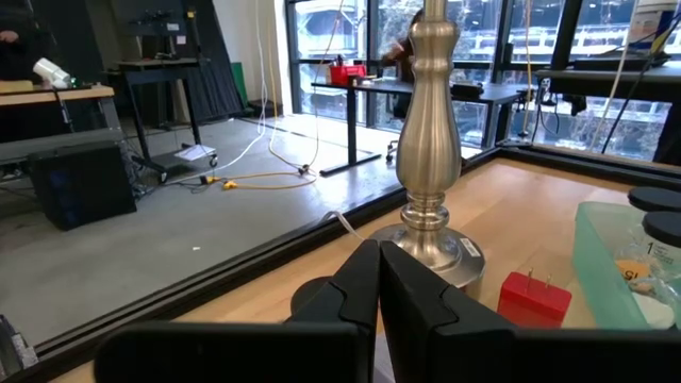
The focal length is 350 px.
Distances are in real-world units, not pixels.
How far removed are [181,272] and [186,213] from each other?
73.9cm

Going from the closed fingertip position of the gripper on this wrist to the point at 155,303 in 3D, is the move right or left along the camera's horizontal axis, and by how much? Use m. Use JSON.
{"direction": "left", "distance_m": 0.186}

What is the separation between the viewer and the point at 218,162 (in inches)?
135.21

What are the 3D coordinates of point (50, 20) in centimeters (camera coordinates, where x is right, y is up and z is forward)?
(-229.4, 136.5, 267.1)

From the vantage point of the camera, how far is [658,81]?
0.868m

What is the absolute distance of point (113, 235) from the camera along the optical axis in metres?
2.157

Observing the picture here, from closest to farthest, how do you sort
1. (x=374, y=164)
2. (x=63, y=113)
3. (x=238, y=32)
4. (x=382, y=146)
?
1. (x=63, y=113)
2. (x=374, y=164)
3. (x=382, y=146)
4. (x=238, y=32)

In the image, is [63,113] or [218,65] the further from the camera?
[218,65]

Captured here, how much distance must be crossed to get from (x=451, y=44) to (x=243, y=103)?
482.0cm

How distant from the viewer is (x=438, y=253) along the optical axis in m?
0.335

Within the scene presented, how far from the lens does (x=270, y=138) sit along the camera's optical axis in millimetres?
4207

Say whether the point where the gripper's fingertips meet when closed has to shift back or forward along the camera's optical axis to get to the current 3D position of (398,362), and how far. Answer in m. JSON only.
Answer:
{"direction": "back", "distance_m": 0.031}

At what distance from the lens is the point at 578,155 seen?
696mm

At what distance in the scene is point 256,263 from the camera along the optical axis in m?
0.377

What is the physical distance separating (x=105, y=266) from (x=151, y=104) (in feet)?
7.556

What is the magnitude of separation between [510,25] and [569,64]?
8.158 feet

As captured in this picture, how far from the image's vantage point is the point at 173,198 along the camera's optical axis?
2670 millimetres

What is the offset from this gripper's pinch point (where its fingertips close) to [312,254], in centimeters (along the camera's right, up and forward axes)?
(-4.8, -5.3, 30.7)

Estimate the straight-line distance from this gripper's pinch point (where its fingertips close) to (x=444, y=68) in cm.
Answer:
22.1

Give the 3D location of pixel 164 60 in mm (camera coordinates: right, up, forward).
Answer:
(-1528, 1150, 2911)

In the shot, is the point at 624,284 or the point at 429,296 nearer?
the point at 429,296

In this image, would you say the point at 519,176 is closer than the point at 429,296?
No

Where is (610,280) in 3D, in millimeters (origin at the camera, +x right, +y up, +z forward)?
(221, -71, 282)

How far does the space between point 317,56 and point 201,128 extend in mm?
1862

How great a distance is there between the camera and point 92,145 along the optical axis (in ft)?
7.275

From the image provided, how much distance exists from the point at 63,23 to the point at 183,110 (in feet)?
3.966

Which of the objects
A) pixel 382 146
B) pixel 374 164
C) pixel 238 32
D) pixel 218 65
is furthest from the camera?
pixel 238 32
